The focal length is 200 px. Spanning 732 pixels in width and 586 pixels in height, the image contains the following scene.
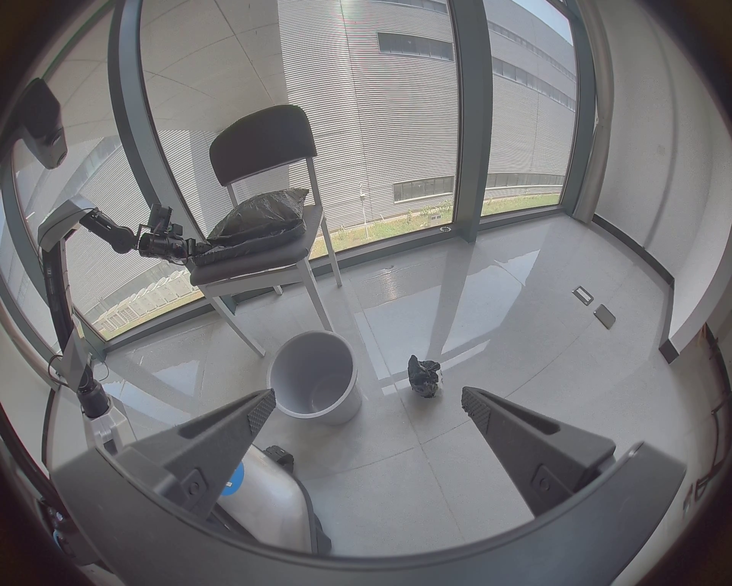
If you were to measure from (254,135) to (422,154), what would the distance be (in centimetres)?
77.5

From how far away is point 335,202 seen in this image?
2.989 feet

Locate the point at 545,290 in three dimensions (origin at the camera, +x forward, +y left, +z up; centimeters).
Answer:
(76.5, -90.2, 1.3)

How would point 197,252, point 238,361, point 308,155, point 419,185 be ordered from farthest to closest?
point 419,185 → point 238,361 → point 308,155 → point 197,252

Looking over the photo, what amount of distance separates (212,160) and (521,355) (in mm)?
1343

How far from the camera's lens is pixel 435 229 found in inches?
44.98

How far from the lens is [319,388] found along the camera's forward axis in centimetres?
63.9

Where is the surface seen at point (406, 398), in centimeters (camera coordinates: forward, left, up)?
(58.5, -13.3, -33.9)

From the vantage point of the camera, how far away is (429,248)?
1.11 metres

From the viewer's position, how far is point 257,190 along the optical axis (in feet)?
2.30

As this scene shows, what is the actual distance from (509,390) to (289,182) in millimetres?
1134

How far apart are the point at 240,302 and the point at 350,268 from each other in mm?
669

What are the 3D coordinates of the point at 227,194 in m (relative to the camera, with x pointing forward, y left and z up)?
(0.699, 0.608, 0.435)

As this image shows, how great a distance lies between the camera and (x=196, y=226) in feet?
2.39

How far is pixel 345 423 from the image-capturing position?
55.3 centimetres

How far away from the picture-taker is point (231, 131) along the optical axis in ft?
1.50

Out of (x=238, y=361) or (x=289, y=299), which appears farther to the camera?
(x=289, y=299)

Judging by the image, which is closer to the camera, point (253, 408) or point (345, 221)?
point (253, 408)

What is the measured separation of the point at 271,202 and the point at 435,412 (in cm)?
79.3

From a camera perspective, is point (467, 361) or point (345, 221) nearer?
point (467, 361)

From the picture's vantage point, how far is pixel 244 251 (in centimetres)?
44.7

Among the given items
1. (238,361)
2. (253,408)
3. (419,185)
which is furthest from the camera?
(419,185)

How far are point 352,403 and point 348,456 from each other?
0.20 meters
